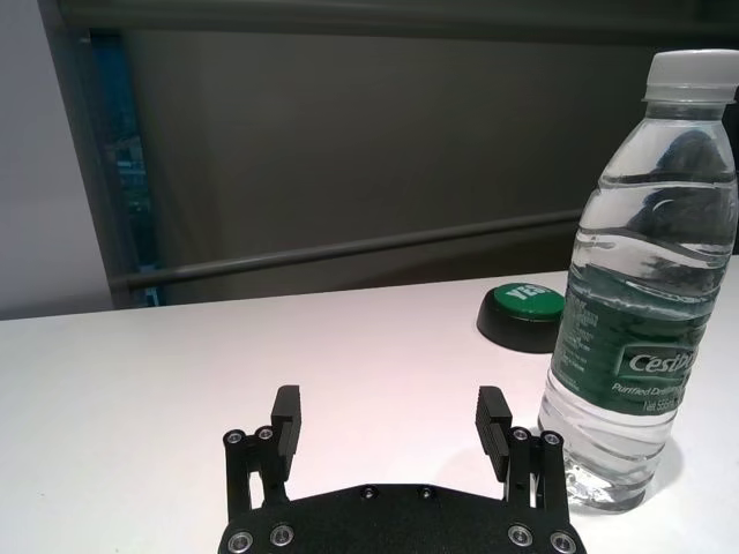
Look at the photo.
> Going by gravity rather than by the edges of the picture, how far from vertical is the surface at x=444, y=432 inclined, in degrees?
90
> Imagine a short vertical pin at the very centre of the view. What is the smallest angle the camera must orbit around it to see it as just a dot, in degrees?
68
